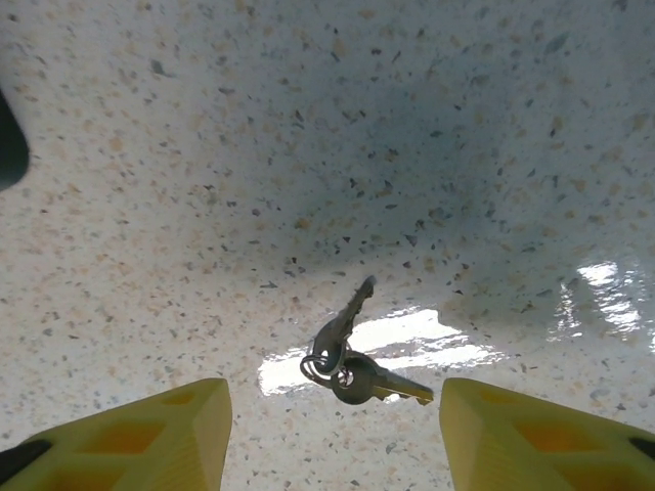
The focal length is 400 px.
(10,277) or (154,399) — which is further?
(10,277)

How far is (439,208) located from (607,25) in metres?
0.05

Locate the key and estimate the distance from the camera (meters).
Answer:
[381,383], 0.120 meters

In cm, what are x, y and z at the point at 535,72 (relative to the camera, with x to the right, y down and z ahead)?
(4.6, -3.9, 8.7)

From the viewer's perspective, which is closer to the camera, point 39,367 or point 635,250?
point 635,250

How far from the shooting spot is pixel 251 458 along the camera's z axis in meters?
0.14

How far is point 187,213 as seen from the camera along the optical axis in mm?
121

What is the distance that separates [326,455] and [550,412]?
0.280 ft

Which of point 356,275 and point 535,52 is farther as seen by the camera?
point 356,275

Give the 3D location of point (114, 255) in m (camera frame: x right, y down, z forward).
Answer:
(-0.072, 0.002, 0.133)

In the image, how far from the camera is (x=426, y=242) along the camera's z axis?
105mm

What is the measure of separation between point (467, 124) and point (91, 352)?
150 millimetres

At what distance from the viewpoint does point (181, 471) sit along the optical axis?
0.07 meters

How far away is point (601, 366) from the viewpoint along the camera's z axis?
0.339 ft

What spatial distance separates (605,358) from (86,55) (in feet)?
0.54

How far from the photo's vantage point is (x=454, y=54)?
9.0cm

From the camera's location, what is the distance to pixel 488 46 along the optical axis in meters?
0.09

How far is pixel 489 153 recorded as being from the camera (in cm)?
9.5
